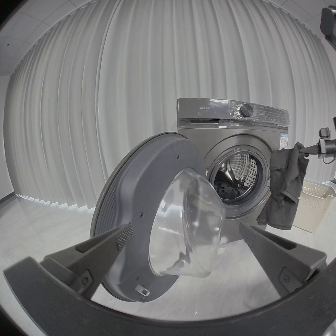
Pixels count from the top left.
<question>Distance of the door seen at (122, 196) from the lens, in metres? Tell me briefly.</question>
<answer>Roughly 0.139 meters from the viewpoint.</answer>
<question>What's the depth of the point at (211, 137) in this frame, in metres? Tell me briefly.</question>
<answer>Around 0.436 meters.</answer>
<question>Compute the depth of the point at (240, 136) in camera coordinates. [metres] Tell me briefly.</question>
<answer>Roughly 0.426 meters from the viewpoint.</answer>
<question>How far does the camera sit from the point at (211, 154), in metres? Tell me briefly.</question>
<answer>Roughly 0.465 meters.</answer>
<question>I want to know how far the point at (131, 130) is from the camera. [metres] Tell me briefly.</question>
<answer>Looks like 0.842 meters.</answer>
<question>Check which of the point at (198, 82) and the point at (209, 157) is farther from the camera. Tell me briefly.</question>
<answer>I'd go with the point at (198, 82).</answer>
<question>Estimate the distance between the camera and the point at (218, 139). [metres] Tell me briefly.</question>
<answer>0.436 meters, roughly.</answer>
